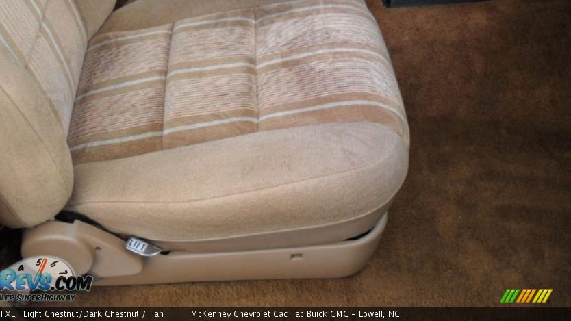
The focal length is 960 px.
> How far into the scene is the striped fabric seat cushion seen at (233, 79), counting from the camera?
56.1 inches
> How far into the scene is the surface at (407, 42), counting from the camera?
74.8 inches
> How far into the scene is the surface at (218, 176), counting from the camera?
50.0 inches
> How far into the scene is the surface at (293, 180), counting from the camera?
49.3 inches
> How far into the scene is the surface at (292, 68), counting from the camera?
56.0 inches
